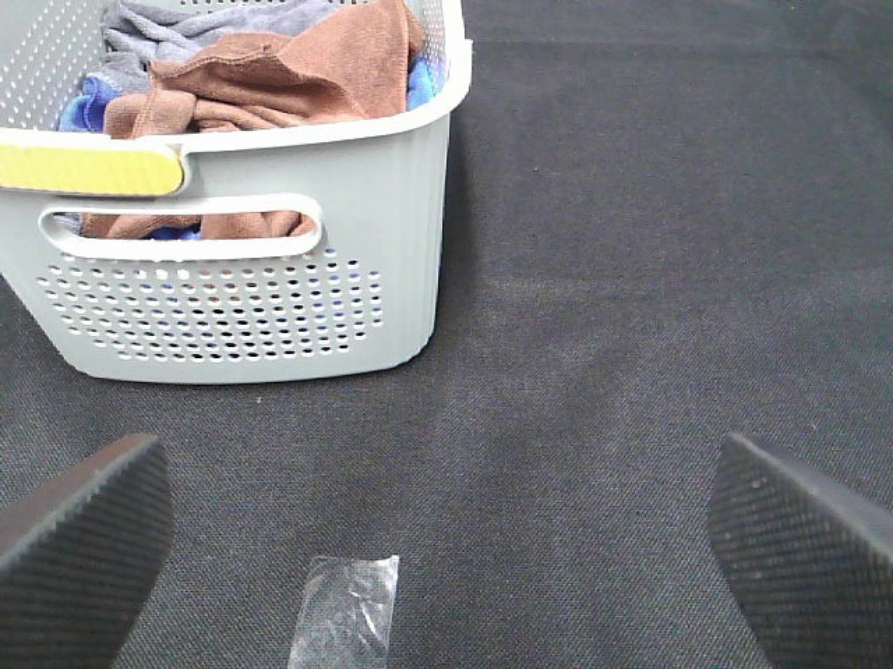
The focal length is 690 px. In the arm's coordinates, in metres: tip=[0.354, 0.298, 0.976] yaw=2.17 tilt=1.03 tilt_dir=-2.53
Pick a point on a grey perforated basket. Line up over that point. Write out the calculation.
Grey perforated basket: pixel (332, 303)
Spot straight below the gripper: below the image
Error right in the image ≈ -0.057 m
Error up in the image ≈ 0.176 m
Image right, in the arm's axes = (cos(yaw), sin(yaw)) = (cos(2.17), sin(2.17)) = (-0.564, 0.826)
Image up, in the arm's axes = (-sin(yaw), cos(yaw)) = (-0.826, -0.564)
Move = error right · image right + error up · image up = -0.057 · (-0.564, 0.826) + 0.176 · (-0.826, -0.564) = (-0.113, -0.146) m
New position = tip + move = (0.354, 0.298) + (-0.113, -0.146) = (0.241, 0.152) m
Length of the move = √((-0.113)² + (-0.146)²) = 0.185 m
Lined up before the move (within 0.02 m)? 0.185 ≥ 0.02, so no
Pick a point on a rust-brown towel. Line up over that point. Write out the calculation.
Rust-brown towel: pixel (342, 70)
Spot straight below the gripper: below the image
Error right in the image ≈ -0.073 m
Error up in the image ≈ 0.395 m
Image right, in the arm's axes = (cos(yaw), sin(yaw)) = (cos(2.17), sin(2.17)) = (-0.564, 0.826)
Image up, in the arm's axes = (-sin(yaw), cos(yaw)) = (-0.826, -0.564)
Move = error right · image right + error up · image up = -0.073 · (-0.564, 0.826) + 0.395 · (-0.826, -0.564) = (-0.285, -0.283) m
New position = tip + move = (0.354, 0.298) + (-0.285, -0.283) = (0.069, 0.015) m
Length of the move = √((-0.285)² + (-0.283)²) = 0.402 m
Lined up before the move (within 0.02 m)? 0.402 ≥ 0.02, so no
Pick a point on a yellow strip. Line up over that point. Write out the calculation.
Yellow strip: pixel (147, 173)
Spot straight below the gripper: below the image
Error right in the image ≈ -0.116 m
Error up in the image ≈ 0.158 m
Image right, in the arm's axes = (cos(yaw), sin(yaw)) = (cos(2.17), sin(2.17)) = (-0.564, 0.826)
Image up, in the arm's axes = (-sin(yaw), cos(yaw)) = (-0.826, -0.564)
Move = error right · image right + error up · image up = -0.116 · (-0.564, 0.826) + 0.158 · (-0.826, -0.564) = (-0.065, -0.185) m
New position = tip + move = (0.354, 0.298) + (-0.065, -0.185) = (0.289, 0.113) m
Length of the move = √((-0.065)² + (-0.185)²) = 0.196 m
Lined up before the move (within 0.02 m)? 0.196 ≥ 0.02, so no
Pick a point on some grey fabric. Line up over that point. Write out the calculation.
Grey fabric: pixel (667, 271)
Spot straight below the gripper: below the image
Error right in the image ≈ 0.162 m
Error up in the image ≈ 0.277 m
Image right, in the arm's axes = (cos(yaw), sin(yaw)) = (cos(2.17), sin(2.17)) = (-0.564, 0.826)
Image up, in the arm's axes = (-sin(yaw), cos(yaw)) = (-0.826, -0.564)
Move = error right · image right + error up · image up = 0.162 · (-0.564, 0.826) + 0.277 · (-0.826, -0.564) = (-0.320, -0.022) m
New position = tip + move = (0.354, 0.298) + (-0.320, -0.022) = (0.034, 0.276) m
Length of the move = √((-0.320)² + (-0.022)²) = 0.321 m
Lined up before the move (within 0.02 m)? 0.321 ≥ 0.02, so no
